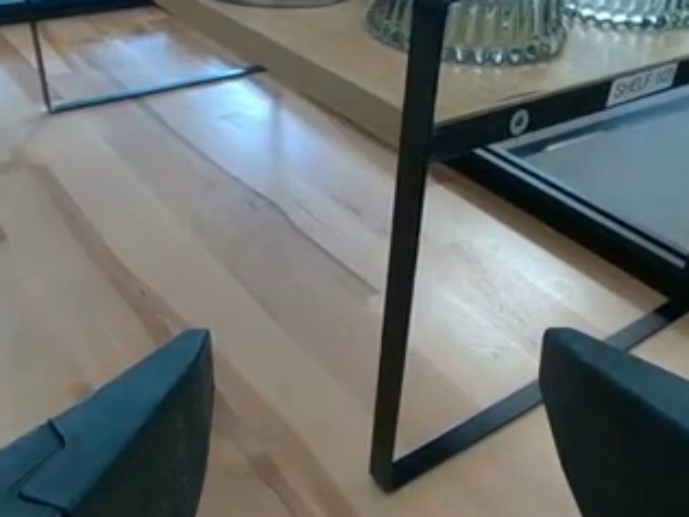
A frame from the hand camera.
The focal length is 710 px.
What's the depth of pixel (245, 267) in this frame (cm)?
Approximately 38 centimeters.
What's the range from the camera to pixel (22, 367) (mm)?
307 millimeters or so.
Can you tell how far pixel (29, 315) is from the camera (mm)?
Maybe 335 millimeters.
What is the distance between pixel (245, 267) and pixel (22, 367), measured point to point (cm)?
My estimate is 12 centimeters.
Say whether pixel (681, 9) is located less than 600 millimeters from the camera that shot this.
Yes.
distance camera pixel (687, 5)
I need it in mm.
It's 268 millimeters away.
